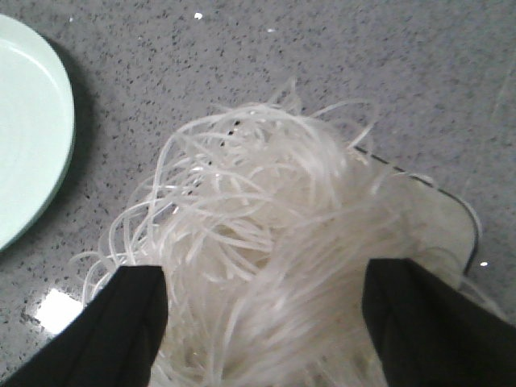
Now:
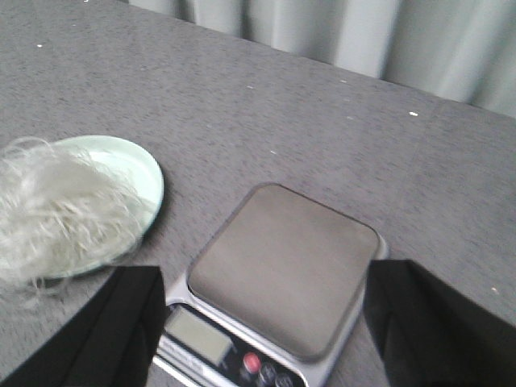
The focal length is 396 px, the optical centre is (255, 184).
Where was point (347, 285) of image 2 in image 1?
hidden
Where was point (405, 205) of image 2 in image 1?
[497, 132]
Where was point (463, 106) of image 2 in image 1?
out of view
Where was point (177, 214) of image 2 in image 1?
[110, 157]
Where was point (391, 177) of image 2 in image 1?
[475, 79]
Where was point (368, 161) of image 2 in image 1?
[438, 47]
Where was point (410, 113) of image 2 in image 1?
out of view
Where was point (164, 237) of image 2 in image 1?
[88, 200]
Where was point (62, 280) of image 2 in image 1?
out of view
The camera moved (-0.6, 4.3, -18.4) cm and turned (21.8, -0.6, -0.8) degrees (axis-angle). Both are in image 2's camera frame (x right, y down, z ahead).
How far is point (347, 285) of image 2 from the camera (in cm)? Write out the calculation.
Same point in image 1: hidden, so can't triangulate
Depth ≈ 33.5 cm
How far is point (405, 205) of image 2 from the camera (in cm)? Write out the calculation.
Same point in image 1: (497, 132)
Lens distortion: small
Corrected for the turn = (497, 132) rotated by (-21.8, 0.6, 0.8) degrees = (509, 289)
Shift in x = 509 - 405 = 104 px
Pixels from centre = 509 - 255 = 254 px
Depth = (focal length * move right - pixels from centre * move ahead) / shift = (396 * (-0.6) - 254 * (-18.4)) / 104 = (-237.6 - (-4673.6)) / 104 = 4436 / 104 = 42.7 cm
